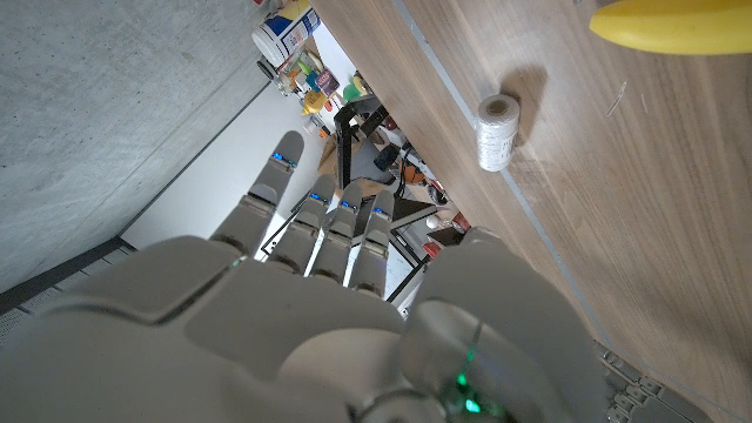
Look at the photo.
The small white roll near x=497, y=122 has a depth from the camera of 13 in.
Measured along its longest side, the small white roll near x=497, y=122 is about 4 in.
